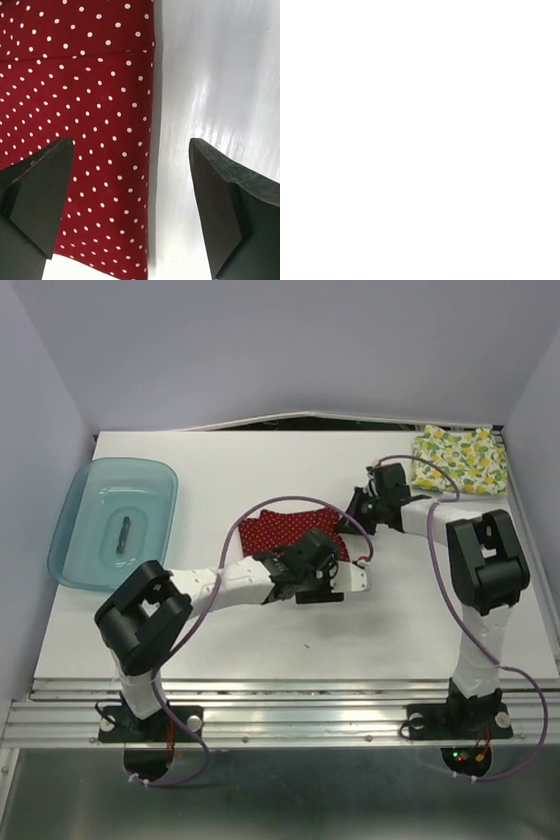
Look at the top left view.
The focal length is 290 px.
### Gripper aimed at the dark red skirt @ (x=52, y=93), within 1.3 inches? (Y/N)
N

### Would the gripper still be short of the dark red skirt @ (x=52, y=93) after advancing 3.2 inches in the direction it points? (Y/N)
N

